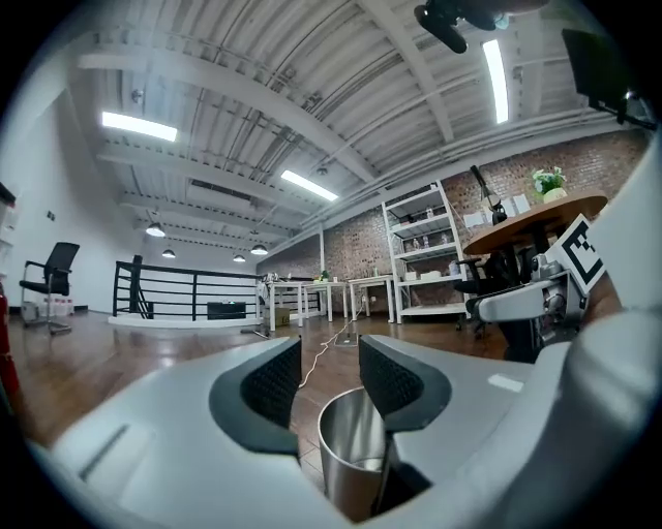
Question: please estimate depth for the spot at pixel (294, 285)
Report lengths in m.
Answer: 2.58 m

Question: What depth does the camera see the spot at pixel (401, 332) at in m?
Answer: 1.68 m

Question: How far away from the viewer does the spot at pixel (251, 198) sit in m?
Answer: 3.58 m

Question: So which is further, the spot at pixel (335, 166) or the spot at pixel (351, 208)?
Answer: the spot at pixel (351, 208)

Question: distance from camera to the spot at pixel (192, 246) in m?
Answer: 4.94 m

